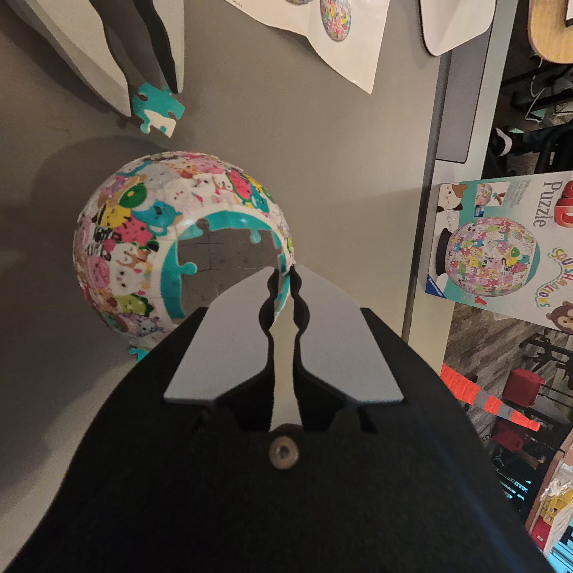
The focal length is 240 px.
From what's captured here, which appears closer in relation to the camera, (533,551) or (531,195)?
(533,551)

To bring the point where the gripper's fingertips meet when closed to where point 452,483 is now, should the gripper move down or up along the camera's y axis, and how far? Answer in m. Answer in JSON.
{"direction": "down", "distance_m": 0.047}

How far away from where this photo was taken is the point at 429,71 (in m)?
0.32

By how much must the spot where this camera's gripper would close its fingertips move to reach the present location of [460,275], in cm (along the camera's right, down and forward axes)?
(28.8, -0.8, 25.3)

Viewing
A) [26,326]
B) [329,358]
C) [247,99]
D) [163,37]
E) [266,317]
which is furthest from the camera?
[247,99]

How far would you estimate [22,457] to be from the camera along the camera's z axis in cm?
19.8

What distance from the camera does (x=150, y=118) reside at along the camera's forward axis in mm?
158

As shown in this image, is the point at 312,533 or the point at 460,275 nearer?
the point at 312,533

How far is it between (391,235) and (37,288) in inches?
15.72

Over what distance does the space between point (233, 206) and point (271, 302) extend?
0.05 meters

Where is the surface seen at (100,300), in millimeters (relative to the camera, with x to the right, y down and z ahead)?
(-87, 7, 112)

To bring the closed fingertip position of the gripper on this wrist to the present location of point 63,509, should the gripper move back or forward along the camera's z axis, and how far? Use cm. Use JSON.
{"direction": "back", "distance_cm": 9.9}

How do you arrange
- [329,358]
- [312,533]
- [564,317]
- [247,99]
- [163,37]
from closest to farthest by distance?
[312,533] → [329,358] → [163,37] → [247,99] → [564,317]

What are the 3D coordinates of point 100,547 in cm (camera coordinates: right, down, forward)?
(-2.9, 4.1, 3.8)

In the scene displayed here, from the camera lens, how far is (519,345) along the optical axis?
324.8cm

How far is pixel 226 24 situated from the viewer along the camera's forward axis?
196 mm

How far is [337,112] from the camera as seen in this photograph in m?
0.27

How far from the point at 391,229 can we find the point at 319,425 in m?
0.30

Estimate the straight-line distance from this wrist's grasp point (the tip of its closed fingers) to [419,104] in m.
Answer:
0.35

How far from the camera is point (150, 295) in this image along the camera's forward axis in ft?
0.34

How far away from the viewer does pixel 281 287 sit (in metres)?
0.14

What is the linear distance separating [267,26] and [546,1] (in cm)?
24.6

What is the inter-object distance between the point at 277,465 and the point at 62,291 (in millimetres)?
221

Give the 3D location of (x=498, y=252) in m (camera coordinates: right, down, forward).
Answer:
(0.306, -0.049, 0.348)

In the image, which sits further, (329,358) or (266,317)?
(266,317)

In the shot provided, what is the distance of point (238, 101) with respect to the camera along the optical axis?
0.705 feet

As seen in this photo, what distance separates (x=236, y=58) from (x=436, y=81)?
29.3cm
